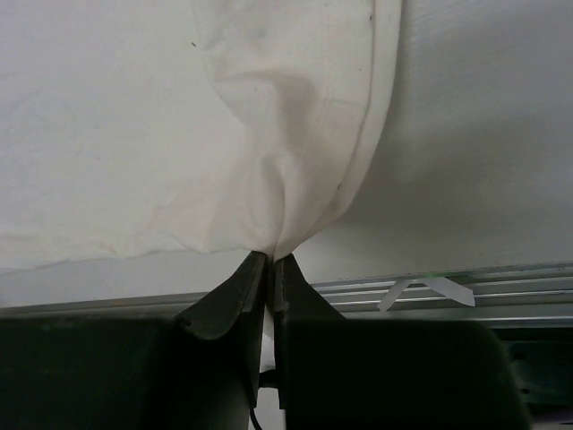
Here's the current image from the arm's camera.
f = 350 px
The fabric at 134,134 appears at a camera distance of 21.1 cm.
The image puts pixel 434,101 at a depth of 15.2 cm.
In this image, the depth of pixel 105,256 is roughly 29.6 cm.
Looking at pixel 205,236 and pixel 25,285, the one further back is pixel 25,285.
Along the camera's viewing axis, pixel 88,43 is 18.2 cm out.
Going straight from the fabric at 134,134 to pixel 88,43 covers 5.2 cm.
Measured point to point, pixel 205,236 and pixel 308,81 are 12.6 cm apart.
